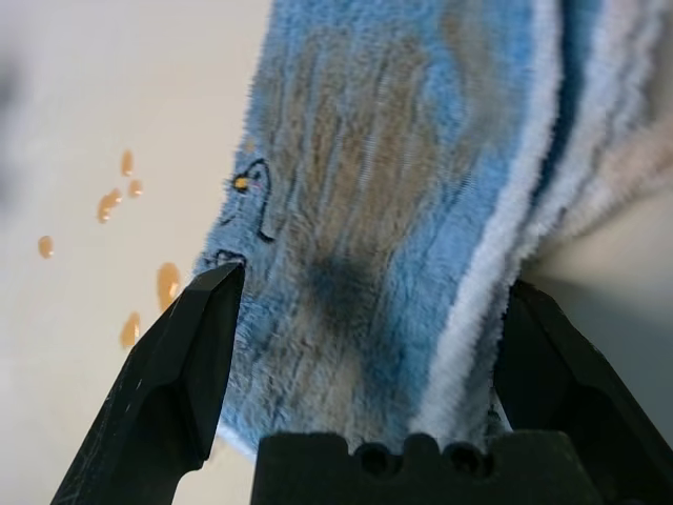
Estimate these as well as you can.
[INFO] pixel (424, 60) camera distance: 116 millimeters.
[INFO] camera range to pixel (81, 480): 61 millimeters.
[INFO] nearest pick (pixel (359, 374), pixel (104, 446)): Pixel (104, 446).
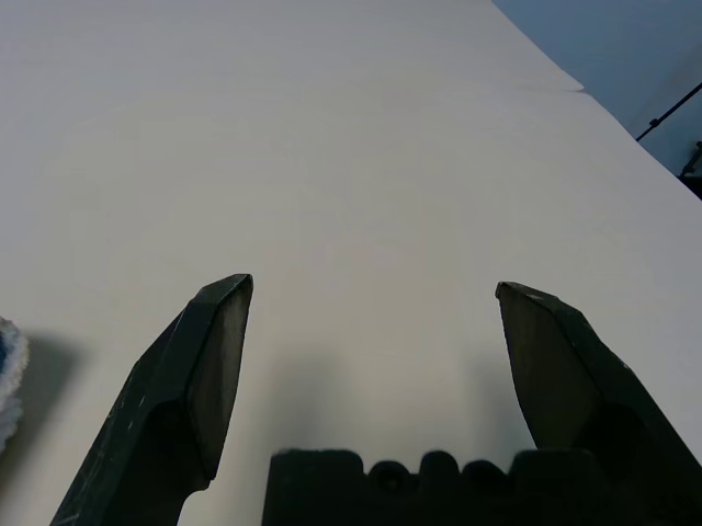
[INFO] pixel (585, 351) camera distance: 86 millimeters.
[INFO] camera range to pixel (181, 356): 78 millimeters.
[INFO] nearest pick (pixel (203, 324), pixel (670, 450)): Pixel (670, 450).
